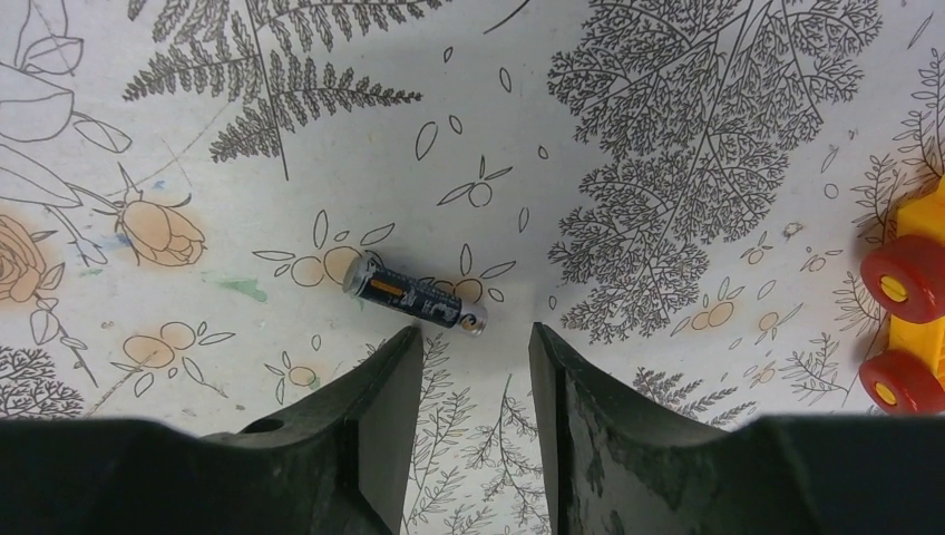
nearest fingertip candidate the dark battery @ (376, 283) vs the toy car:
The dark battery
